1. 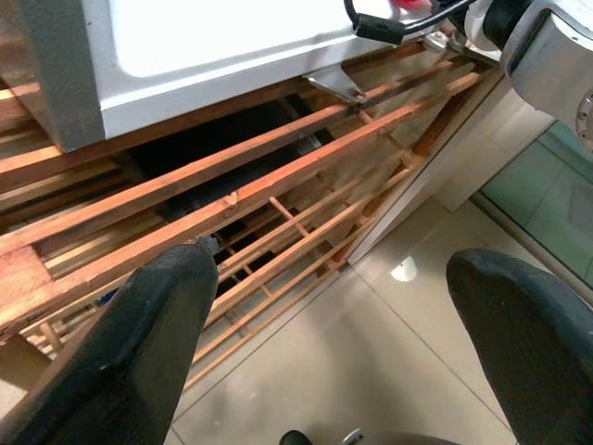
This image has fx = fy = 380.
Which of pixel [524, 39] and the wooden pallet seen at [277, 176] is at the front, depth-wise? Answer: Looks like the wooden pallet seen at [277, 176].
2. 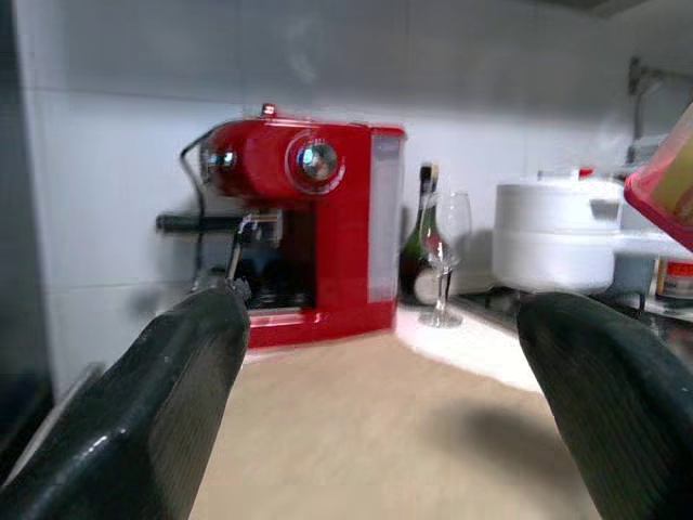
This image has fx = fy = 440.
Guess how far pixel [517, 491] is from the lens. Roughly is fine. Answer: It's about 295 mm away.
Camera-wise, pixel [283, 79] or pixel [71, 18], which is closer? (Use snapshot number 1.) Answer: Pixel [71, 18] is closer.
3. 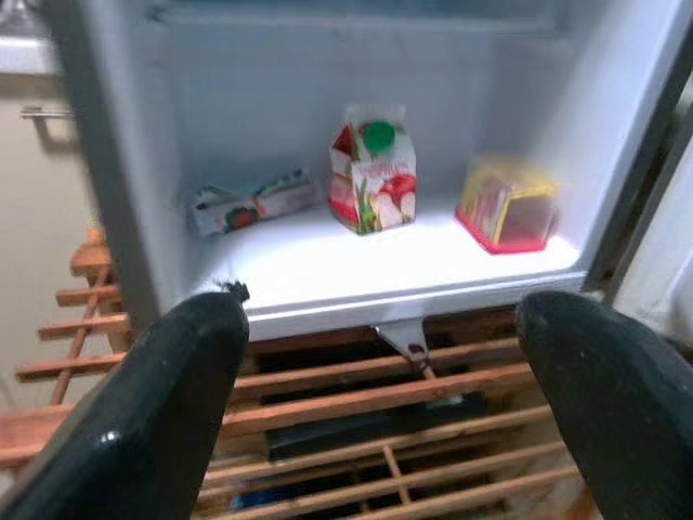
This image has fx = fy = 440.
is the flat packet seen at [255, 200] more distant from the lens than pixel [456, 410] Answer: Nope.
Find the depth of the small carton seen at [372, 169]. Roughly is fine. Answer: 412 mm from the camera.
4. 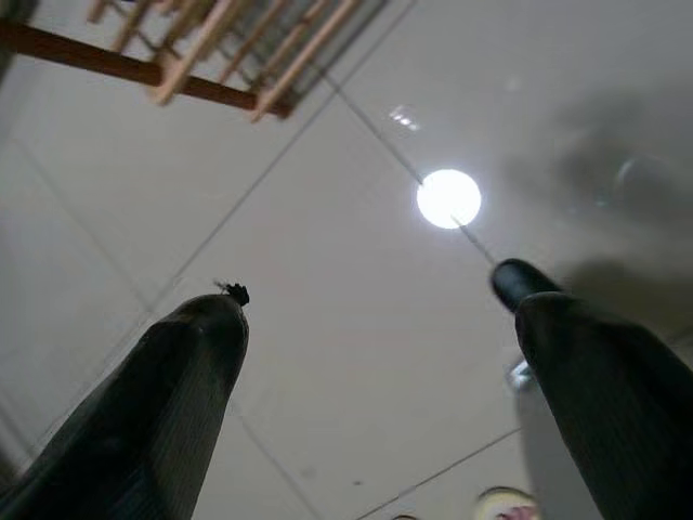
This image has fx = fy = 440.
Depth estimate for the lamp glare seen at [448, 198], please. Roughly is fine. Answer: It's 665 mm away.
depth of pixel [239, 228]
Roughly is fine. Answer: Looks like 787 mm.
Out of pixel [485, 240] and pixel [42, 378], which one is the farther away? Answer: Pixel [42, 378] sits farther back.
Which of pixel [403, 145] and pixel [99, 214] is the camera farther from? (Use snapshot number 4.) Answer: It's pixel [99, 214].
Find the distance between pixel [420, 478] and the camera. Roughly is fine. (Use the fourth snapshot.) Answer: Around 763 mm.
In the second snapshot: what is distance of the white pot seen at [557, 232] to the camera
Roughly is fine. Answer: 643 mm.
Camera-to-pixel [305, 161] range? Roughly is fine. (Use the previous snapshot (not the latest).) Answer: Estimated at 479 mm.
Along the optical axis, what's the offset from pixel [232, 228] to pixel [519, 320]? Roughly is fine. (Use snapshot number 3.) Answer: Looks like -315 mm.
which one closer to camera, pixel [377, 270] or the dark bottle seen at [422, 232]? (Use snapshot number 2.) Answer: Pixel [377, 270], I think.
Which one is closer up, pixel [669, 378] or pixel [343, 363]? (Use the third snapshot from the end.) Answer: The nearer one is pixel [669, 378].
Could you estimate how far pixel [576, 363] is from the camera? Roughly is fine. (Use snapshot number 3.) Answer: Its depth is about 79 mm.
